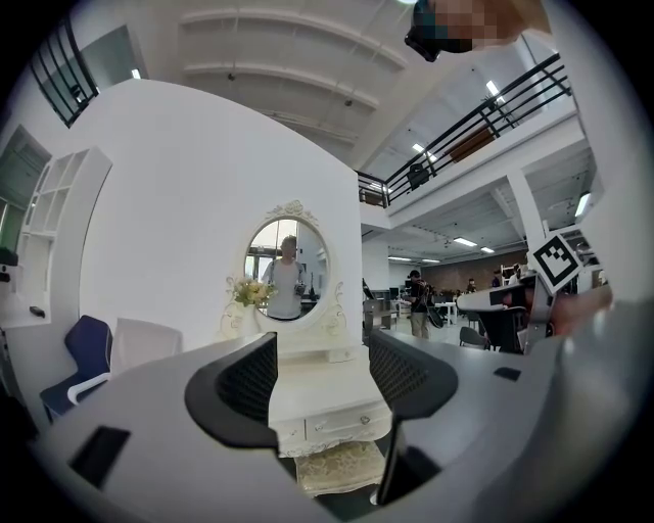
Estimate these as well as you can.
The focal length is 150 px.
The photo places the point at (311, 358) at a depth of 2.4 ft.
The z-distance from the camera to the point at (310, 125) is 13.1 ft.
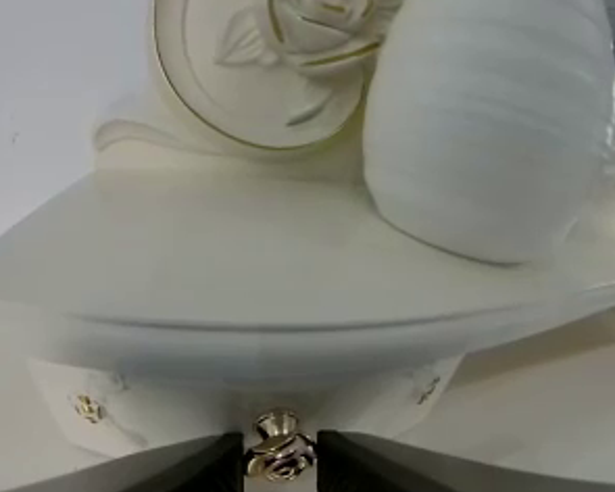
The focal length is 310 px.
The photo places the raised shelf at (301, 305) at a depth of 0.2 ft.
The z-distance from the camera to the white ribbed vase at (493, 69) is 0.3 ft.
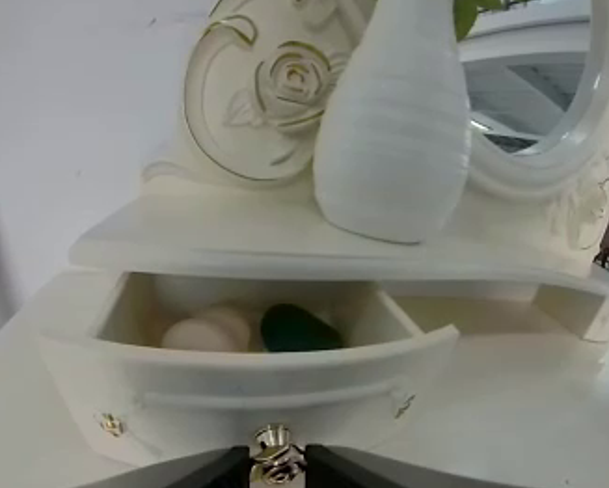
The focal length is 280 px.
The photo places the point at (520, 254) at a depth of 0.9 ft.
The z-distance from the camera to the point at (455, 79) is 0.5 ft.
